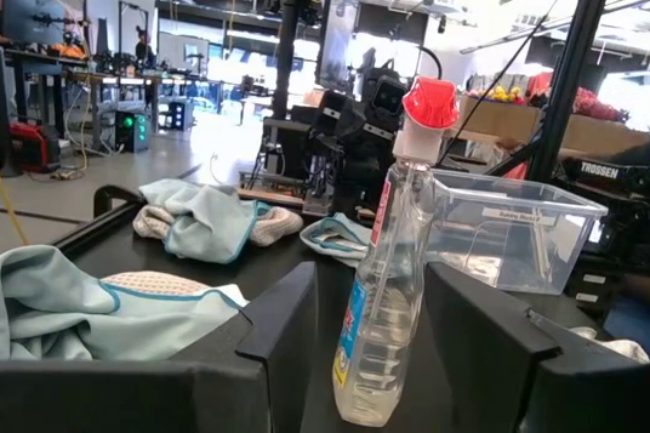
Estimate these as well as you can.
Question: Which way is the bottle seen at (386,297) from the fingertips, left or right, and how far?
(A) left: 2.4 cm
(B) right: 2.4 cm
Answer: (B)

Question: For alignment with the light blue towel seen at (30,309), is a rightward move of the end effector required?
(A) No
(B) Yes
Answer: (A)

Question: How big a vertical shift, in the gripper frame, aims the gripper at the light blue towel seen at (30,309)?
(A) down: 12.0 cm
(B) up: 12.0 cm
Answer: (A)

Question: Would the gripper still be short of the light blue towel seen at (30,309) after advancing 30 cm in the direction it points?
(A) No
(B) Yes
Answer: (A)

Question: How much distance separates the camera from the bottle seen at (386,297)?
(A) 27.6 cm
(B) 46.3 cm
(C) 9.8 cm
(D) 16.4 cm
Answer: (A)

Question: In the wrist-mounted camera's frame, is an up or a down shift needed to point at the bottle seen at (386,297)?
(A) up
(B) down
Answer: (B)

